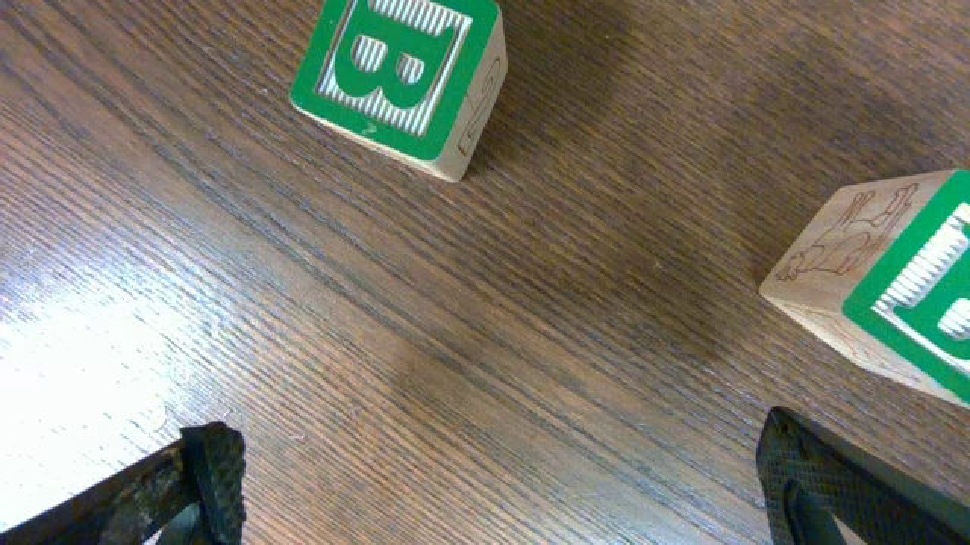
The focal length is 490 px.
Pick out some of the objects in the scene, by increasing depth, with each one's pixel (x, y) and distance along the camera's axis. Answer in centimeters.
- green wooden letter block: [916, 300]; 7.9 cm
- green wooden letter block: [416, 82]; 9.2 cm

